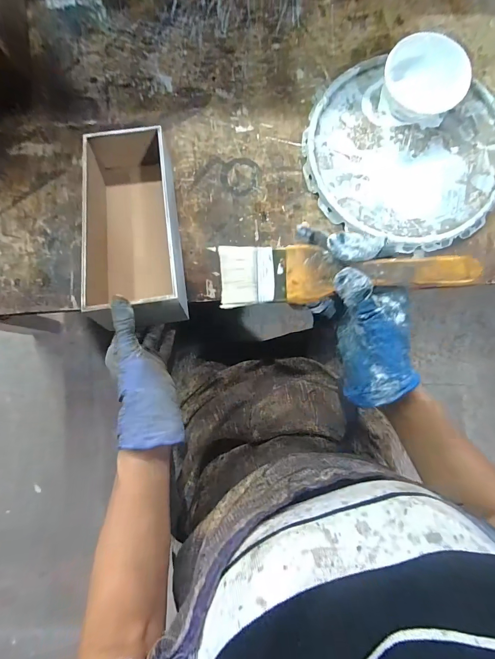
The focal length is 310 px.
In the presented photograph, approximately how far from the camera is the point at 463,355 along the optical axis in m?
1.062

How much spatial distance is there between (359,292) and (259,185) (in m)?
0.303

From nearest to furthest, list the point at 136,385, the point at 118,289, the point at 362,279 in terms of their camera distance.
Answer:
the point at 362,279, the point at 136,385, the point at 118,289

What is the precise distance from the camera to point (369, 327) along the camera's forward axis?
0.863 feet

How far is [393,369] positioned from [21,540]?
1319 millimetres

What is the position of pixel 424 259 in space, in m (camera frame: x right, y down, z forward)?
(0.145, -0.057, 0.257)

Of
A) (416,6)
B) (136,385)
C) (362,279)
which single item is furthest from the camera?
(416,6)

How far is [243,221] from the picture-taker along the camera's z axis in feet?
1.553

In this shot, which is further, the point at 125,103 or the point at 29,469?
the point at 29,469

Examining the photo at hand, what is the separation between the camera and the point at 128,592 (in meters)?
0.253

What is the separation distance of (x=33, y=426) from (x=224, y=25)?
1.175 metres

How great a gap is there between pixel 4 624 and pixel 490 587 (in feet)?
4.952

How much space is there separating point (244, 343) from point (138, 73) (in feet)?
1.603

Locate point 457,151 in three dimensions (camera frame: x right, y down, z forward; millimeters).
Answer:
(319, -271, 478)

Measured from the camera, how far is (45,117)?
48.7 centimetres

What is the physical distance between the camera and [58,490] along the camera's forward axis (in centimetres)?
103.2

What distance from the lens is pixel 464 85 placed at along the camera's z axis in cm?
43.9

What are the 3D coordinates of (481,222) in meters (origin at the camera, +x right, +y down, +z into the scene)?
(0.345, -0.159, 0.464)

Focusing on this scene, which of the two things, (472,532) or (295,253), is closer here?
(472,532)

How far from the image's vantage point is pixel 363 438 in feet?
1.377

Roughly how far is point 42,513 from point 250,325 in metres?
0.914

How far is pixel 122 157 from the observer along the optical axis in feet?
1.483

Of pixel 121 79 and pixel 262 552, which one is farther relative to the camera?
pixel 121 79
